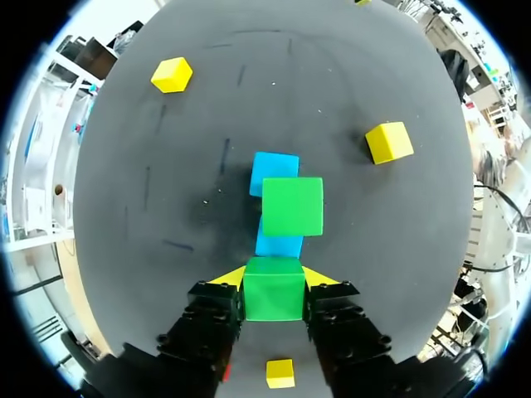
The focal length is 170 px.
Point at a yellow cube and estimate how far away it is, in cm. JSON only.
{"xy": [387, 140], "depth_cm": 11.2}
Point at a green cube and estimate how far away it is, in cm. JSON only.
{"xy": [292, 201], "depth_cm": 8.4}
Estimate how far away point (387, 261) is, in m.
0.14
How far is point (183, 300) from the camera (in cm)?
14.5
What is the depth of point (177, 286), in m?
0.14
